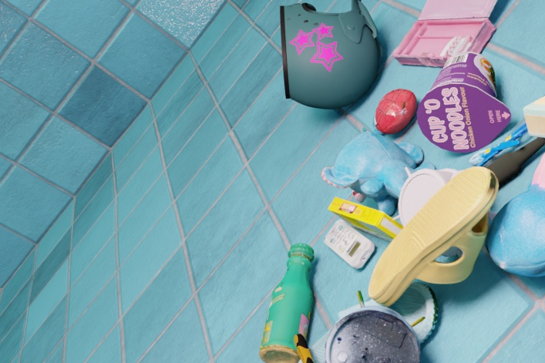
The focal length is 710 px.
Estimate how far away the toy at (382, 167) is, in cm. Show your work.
Edges: (403, 142), (355, 201)
Physical size ≈ 11.9 cm
Size in pixels = √((403 − 355)² + (201 − 142)²) = 76 px
Depth = focal length × physical size / size in pixels = 710 × 11.9 / 76 = 111.2 cm
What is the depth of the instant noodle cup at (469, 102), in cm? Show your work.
Edges: (463, 52), (463, 153)
Physical size ≈ 15.1 cm
Size in pixels = 153 − 52 = 101 px
Depth = focal length × physical size / size in pixels = 710 × 15.1 / 101 = 106.1 cm
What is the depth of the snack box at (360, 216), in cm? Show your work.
Edges: (331, 202), (399, 232)
Physical size ≈ 11.5 cm
Size in pixels = √((399 − 331)² + (232 − 202)²) = 74 px
Depth = focal length × physical size / size in pixels = 710 × 11.5 / 74 = 110.3 cm
